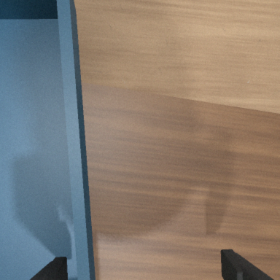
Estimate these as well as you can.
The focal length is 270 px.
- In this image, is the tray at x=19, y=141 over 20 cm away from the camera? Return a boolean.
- False
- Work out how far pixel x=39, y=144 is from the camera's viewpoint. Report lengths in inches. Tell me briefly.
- The camera is separated from pixel x=39, y=144 by 5.9 in.
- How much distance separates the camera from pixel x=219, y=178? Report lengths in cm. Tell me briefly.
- Pixel x=219, y=178 lies at roughly 16.9 cm from the camera.
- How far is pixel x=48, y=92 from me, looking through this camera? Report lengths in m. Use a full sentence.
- From where the picture was taken, pixel x=48, y=92 is about 0.148 m away.
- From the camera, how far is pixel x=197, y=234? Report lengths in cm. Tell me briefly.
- The camera sees pixel x=197, y=234 at a depth of 16.8 cm.
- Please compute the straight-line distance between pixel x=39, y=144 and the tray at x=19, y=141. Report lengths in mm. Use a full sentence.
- The distance of pixel x=39, y=144 from the tray at x=19, y=141 is about 11 mm.
